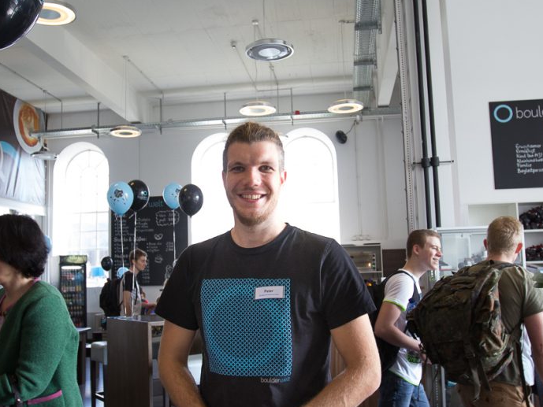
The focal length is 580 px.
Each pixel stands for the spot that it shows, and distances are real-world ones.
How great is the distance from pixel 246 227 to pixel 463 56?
5.04 metres

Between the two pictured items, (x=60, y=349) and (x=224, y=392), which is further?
(x=60, y=349)

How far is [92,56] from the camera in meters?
9.67

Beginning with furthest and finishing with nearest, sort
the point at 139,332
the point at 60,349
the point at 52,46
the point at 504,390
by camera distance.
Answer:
the point at 52,46 > the point at 139,332 > the point at 504,390 > the point at 60,349

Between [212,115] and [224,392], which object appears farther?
[212,115]

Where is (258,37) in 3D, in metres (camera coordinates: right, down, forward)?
(-0.22, -2.65, 9.28)

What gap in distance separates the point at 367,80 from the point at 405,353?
7482mm

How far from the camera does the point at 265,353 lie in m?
1.50

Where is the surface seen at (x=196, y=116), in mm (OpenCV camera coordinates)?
(-1579, -1839, 12180)

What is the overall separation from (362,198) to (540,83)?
222 inches

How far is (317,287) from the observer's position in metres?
1.54

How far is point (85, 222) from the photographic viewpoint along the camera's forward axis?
12.7 m

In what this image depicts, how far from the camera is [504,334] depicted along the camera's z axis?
2.36m

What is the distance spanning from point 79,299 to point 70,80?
461cm

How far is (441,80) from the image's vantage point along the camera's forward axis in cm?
584

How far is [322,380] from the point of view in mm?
1535

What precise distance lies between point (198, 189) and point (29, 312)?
23.4 ft

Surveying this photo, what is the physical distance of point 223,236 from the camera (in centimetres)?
172

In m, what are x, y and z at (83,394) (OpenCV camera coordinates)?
(-2.21, 2.26, 6.71)

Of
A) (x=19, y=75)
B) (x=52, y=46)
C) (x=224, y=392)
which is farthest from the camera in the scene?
(x=19, y=75)

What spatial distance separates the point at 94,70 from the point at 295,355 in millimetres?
9143

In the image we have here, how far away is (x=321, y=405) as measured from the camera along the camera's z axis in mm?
1417

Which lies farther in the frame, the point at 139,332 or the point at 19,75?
the point at 19,75
